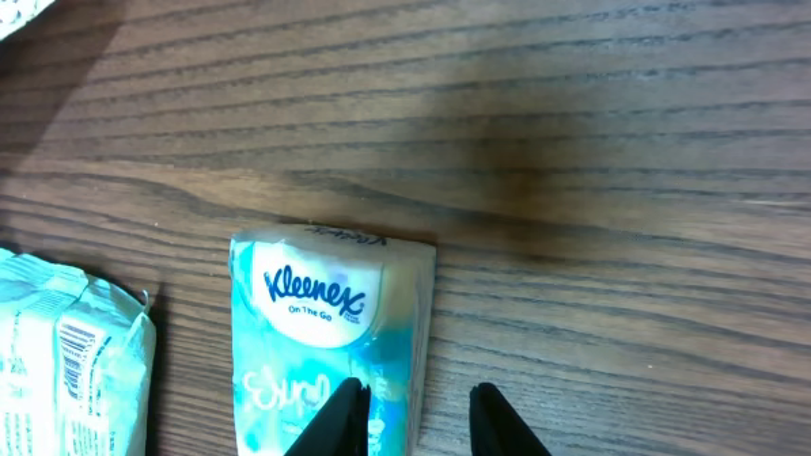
If a sheet slid horizontally across the camera's lens and covered the green packet seen at (x=76, y=327) before the Kleenex pack seen at (x=330, y=284), which side did it come in from, left or right?

left

If the robot grabbed the green packet seen at (x=76, y=327) when it meant to grab the Kleenex pack seen at (x=330, y=284), did it err to the right or left?

left

